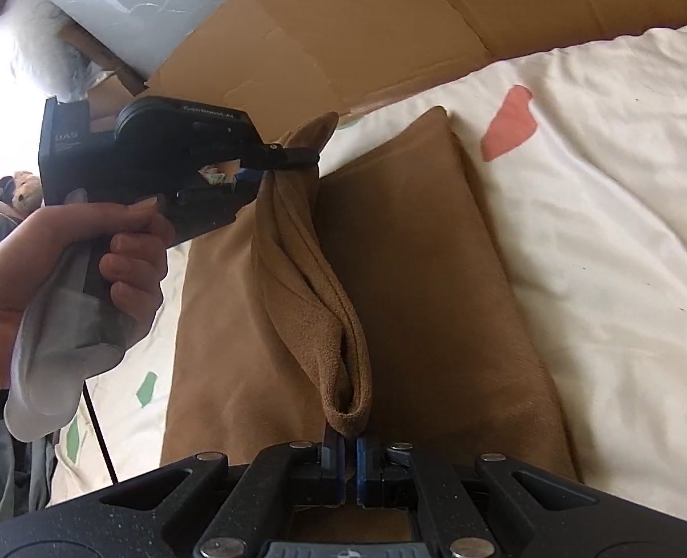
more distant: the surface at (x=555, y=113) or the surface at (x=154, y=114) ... the surface at (x=555, y=113)
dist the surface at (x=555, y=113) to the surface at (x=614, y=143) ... 6 centimeters
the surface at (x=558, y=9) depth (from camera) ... 27 centimeters
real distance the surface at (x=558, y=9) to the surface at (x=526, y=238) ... 23 centimeters
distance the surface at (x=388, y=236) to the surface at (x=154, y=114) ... 17 centimeters
